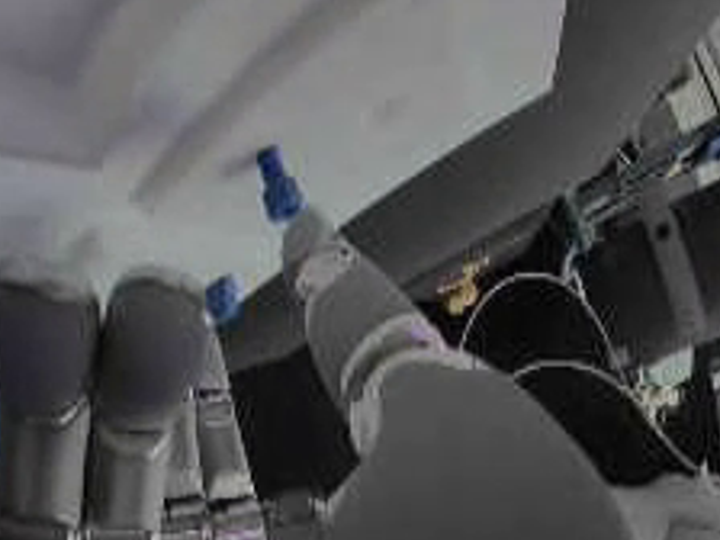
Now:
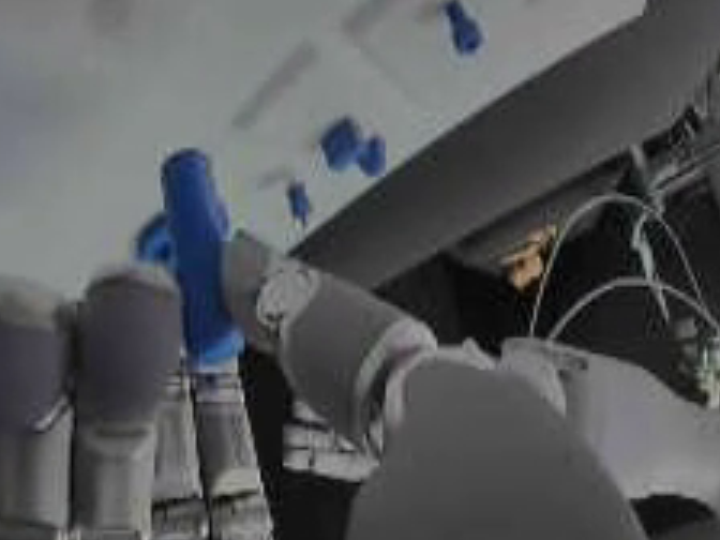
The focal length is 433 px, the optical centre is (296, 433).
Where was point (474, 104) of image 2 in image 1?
[353, 207]
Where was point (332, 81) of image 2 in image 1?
[146, 242]
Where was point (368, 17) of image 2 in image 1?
[162, 178]
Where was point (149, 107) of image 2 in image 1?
out of view
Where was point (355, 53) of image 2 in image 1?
[162, 212]
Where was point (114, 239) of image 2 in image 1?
out of view
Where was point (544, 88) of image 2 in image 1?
[444, 172]
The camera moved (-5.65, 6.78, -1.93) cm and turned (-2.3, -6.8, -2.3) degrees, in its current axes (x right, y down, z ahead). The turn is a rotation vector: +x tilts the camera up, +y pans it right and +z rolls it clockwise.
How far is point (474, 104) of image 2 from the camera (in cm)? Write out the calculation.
Same point in image 1: (353, 207)
Lens distortion: too large to triangulate
Estimated depth ≈ 25.3 cm
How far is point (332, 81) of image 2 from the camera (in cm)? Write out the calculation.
Same point in image 1: (146, 242)
Lens distortion: too large to triangulate
Estimated depth ≈ 18.6 cm
